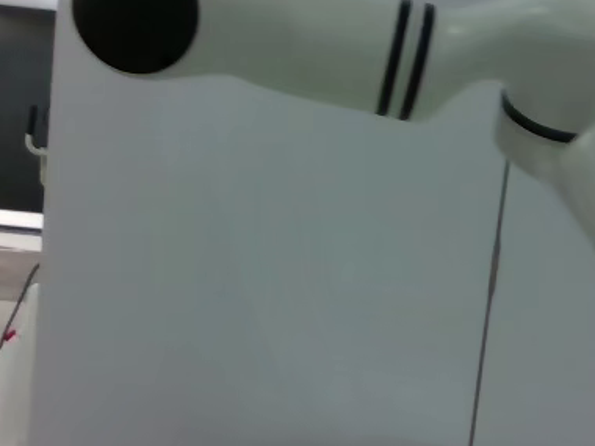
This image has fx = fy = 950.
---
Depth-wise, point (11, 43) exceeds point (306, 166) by 124.5 inches.
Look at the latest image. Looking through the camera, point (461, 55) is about 18.7 inches away.
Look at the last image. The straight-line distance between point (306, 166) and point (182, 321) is 6.4 inches.
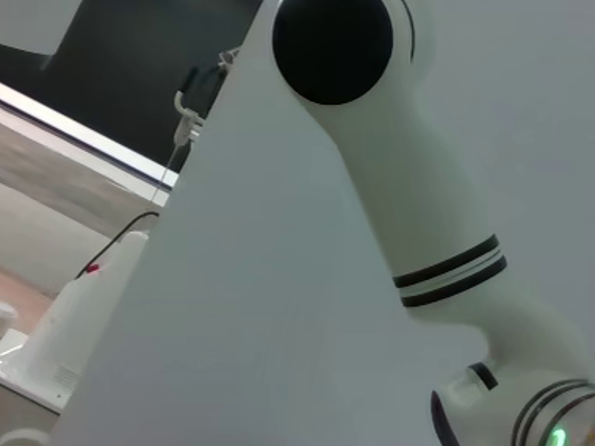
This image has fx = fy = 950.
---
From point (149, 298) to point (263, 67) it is 8.4 inches.
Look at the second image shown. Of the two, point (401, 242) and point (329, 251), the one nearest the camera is point (401, 242).
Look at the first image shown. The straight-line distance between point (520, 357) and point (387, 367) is 4.3 inches.
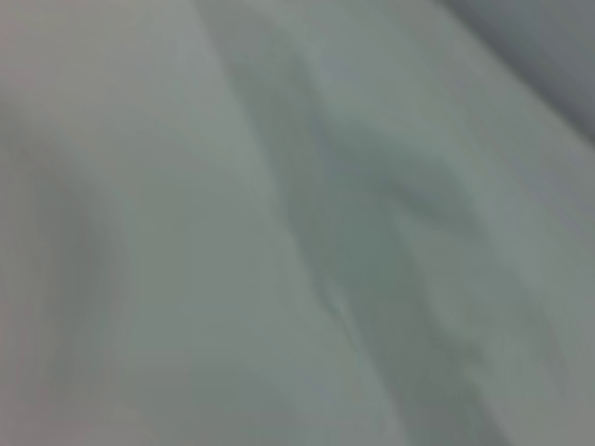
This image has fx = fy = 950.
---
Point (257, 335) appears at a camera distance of 10.5 inches.
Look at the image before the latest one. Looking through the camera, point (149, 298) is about 31.4 inches away.
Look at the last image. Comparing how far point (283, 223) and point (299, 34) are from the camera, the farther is point (299, 34).
